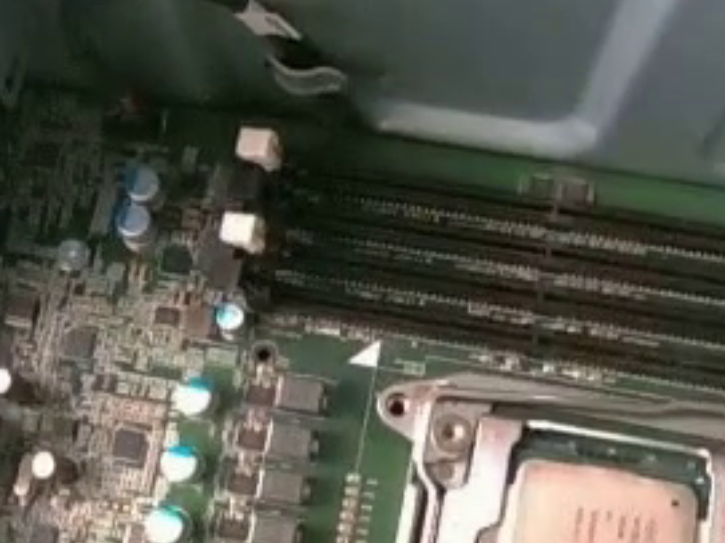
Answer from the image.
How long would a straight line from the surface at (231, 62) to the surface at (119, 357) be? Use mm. 72 mm.
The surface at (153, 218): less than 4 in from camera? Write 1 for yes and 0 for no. 0
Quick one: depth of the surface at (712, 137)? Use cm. 23.0 cm.
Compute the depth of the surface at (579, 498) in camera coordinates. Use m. 0.223 m.
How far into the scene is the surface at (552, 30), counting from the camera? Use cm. 20.7 cm.
